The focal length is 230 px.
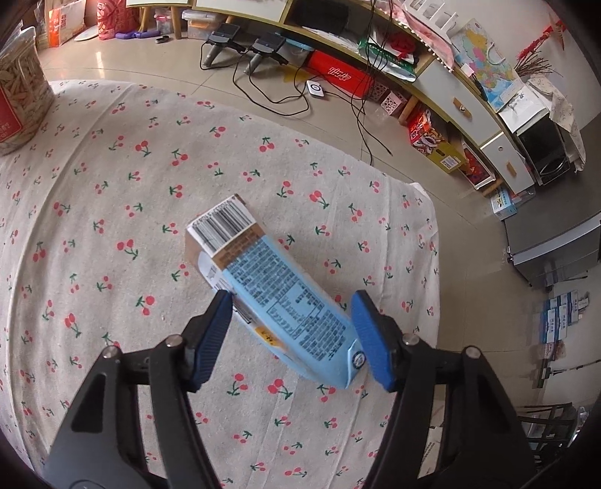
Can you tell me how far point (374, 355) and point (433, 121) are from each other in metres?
1.06

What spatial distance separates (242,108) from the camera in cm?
61.5

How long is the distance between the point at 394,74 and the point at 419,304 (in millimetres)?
817

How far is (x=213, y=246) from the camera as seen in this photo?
10.3 cm

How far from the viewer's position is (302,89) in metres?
0.73

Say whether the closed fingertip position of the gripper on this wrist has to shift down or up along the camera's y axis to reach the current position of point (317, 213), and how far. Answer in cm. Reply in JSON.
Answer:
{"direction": "up", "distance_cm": 5.3}

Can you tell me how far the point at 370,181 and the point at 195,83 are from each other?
2.346 feet

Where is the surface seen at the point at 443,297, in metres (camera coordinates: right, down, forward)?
(0.521, 0.207, 0.643)

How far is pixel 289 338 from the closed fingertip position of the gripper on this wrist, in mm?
32

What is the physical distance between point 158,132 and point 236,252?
0.14 meters

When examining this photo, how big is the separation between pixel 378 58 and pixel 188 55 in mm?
719

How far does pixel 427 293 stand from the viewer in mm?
210

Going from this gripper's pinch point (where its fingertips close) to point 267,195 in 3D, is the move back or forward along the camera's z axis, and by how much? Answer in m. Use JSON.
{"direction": "forward", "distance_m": 0.046}

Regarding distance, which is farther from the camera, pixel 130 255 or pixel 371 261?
pixel 371 261

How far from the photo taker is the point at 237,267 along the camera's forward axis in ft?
0.34

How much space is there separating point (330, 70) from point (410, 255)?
89.4cm

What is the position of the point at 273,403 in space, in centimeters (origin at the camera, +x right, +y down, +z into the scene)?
(-1.2, 11.4, 12.9)

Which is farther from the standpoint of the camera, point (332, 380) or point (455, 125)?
point (455, 125)

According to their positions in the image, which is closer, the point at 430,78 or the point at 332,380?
the point at 332,380

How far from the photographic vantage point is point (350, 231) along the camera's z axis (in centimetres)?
18.9

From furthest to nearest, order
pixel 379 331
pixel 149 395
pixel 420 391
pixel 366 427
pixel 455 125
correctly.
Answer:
pixel 455 125 → pixel 366 427 → pixel 149 395 → pixel 379 331 → pixel 420 391

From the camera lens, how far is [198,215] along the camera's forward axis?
0.15m

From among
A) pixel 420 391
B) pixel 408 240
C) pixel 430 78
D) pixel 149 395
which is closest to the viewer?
pixel 420 391

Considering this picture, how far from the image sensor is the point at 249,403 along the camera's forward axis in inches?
4.89

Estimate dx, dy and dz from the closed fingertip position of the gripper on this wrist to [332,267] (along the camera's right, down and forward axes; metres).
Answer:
(0.032, -0.011, 0.043)

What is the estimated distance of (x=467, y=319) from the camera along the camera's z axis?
66.3 cm

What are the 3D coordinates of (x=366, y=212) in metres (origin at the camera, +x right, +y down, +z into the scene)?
(0.069, -0.022, 0.201)
